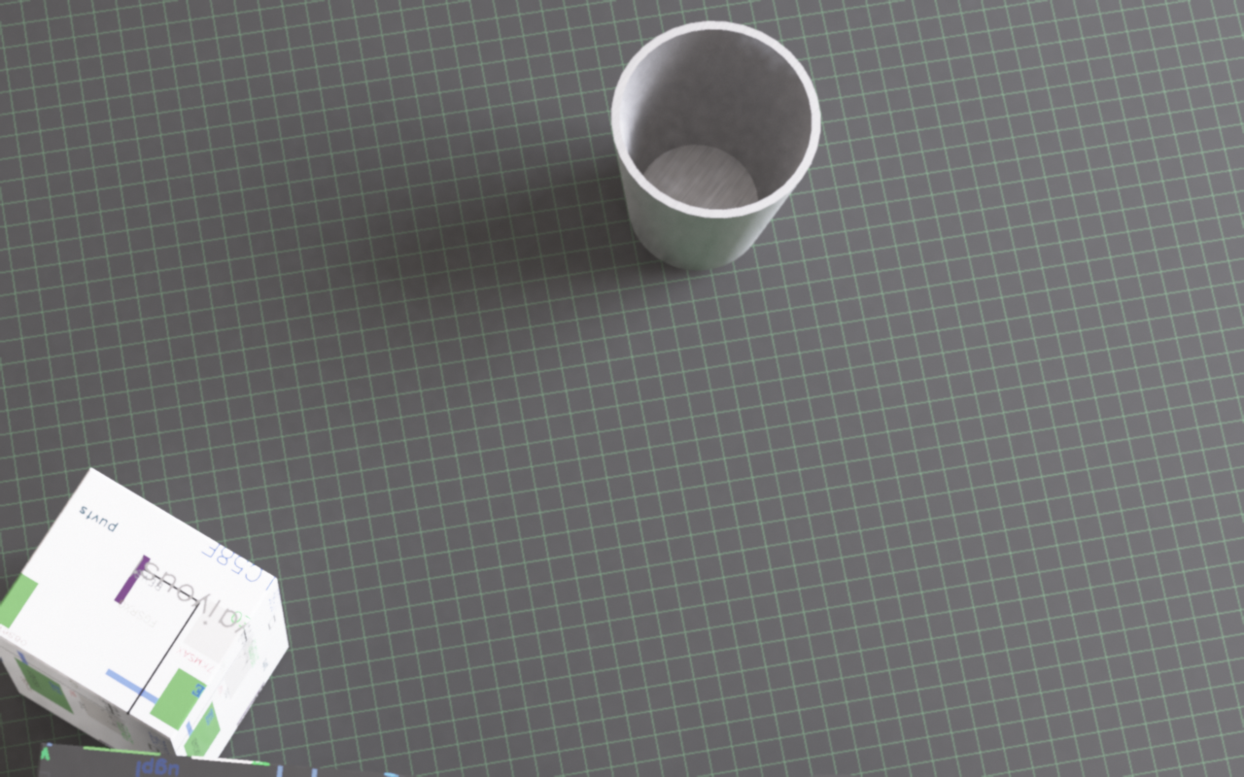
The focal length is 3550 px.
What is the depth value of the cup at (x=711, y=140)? I'd estimate 1.40 metres.
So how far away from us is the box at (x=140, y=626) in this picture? Close to 1.22 metres.
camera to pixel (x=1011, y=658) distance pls About 1.35 metres from the camera.
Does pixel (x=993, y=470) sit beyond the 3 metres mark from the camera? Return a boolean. false
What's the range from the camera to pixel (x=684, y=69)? That's 1.34 metres.
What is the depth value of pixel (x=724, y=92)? Roughly 1.36 metres from the viewpoint.
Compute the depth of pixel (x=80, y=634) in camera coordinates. The camera is 1.22 metres from pixel (x=80, y=634).
